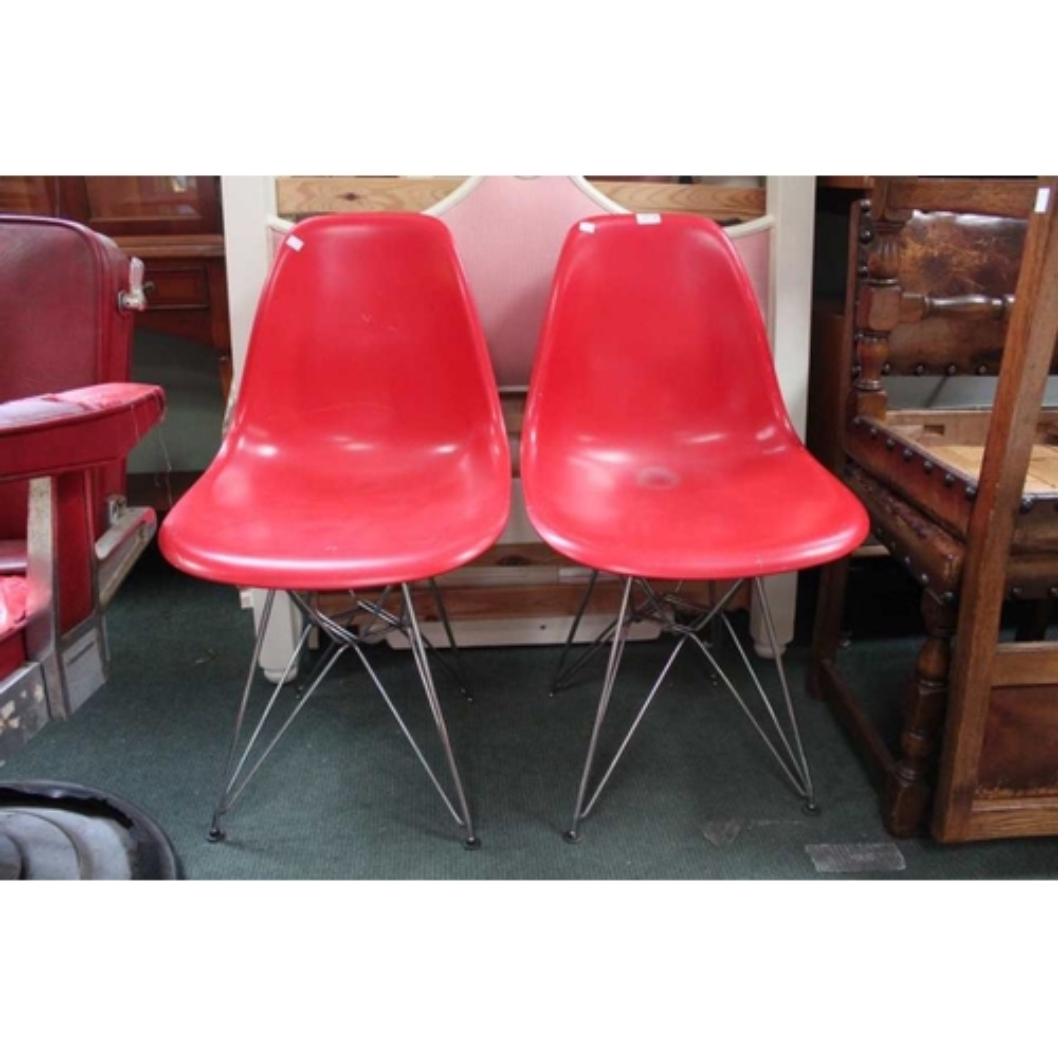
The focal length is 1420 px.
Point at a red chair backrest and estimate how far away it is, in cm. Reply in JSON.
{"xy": [367, 341], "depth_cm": 201.5}
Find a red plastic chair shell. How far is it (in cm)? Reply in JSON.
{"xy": [354, 422], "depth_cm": 203.6}
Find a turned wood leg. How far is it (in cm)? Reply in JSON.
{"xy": [921, 724], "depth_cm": 184.3}
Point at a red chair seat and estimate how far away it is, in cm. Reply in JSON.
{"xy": [329, 530], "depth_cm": 179.8}
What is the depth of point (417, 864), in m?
1.871
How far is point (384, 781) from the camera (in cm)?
204.5
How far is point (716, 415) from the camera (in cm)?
205.6
